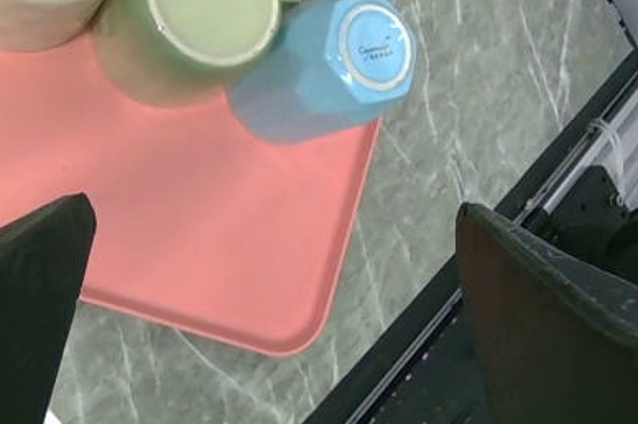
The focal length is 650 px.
Gripper needs to go left or right to reach the upside-down light blue ceramic mug @ [336, 73]?
=> The side of the gripper that the upside-down light blue ceramic mug @ [336, 73] is on is the right.
How far forward must the end effector still travel before its fingertips draw level with the upside-down light blue ceramic mug @ [336, 73], in m?
=> Projected onto the approach axis, the distance from the fingertips to the upside-down light blue ceramic mug @ [336, 73] comes to 0.156 m.
